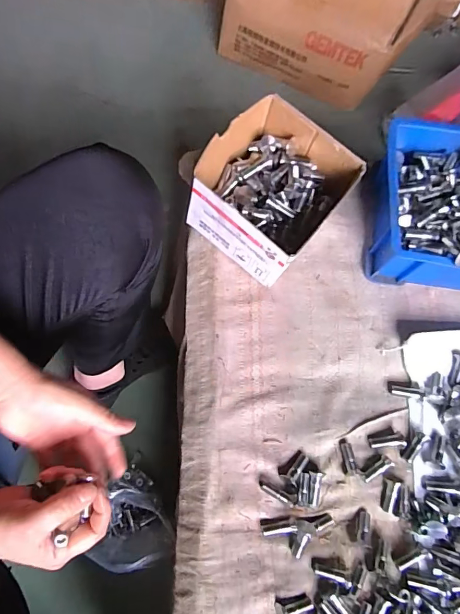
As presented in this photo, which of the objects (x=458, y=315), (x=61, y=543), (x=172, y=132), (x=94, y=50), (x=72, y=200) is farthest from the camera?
(x=94, y=50)

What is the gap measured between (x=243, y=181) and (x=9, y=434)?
1.195 feet

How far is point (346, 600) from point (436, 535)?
0.375 feet

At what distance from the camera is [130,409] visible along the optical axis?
27.90 inches

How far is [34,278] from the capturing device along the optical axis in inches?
15.05

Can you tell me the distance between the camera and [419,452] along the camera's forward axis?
0.454 meters

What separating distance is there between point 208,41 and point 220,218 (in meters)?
0.818

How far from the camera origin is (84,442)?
37.6 cm

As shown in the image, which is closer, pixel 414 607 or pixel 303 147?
pixel 414 607

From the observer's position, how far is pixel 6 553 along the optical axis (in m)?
0.289

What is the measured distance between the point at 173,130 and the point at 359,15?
408 millimetres

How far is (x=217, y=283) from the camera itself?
483mm

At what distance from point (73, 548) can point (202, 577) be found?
0.458ft

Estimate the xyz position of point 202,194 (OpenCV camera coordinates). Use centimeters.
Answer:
(-3.1, -10.9, 43.5)

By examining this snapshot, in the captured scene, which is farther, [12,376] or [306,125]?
[306,125]

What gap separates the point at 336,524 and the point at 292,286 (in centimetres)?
27.1

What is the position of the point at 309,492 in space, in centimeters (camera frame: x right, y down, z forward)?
(8.1, 19.6, 40.8)

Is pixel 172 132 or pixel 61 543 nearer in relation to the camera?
pixel 61 543

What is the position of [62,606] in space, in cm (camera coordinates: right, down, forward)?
(-27.1, 48.6, 57.8)

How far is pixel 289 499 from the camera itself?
15.83 inches

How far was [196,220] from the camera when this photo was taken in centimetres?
48.7

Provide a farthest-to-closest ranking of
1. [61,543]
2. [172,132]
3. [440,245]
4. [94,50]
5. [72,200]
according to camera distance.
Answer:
1. [94,50]
2. [172,132]
3. [440,245]
4. [72,200]
5. [61,543]

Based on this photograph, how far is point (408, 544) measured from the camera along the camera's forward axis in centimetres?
42.4
